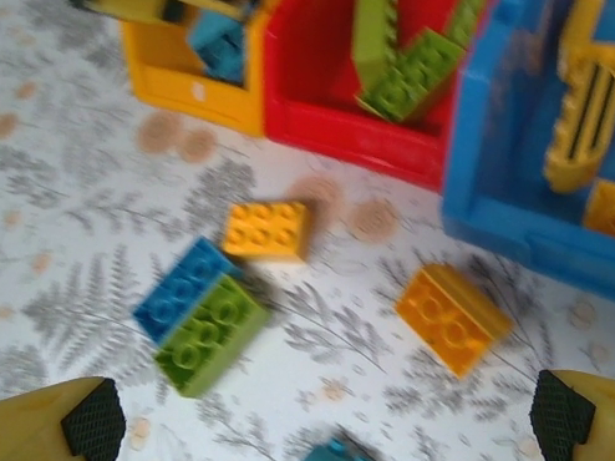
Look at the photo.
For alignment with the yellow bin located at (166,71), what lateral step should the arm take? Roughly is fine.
I'd say 10cm left.
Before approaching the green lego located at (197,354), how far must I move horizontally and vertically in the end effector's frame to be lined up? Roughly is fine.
It's 7cm left and 11cm down in the gripper's frame.
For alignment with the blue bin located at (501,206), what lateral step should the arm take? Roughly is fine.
I'd say 8cm right.
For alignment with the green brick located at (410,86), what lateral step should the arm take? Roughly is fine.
I'd say 5cm right.
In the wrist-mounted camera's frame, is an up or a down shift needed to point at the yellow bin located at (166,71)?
Up from the camera's view.
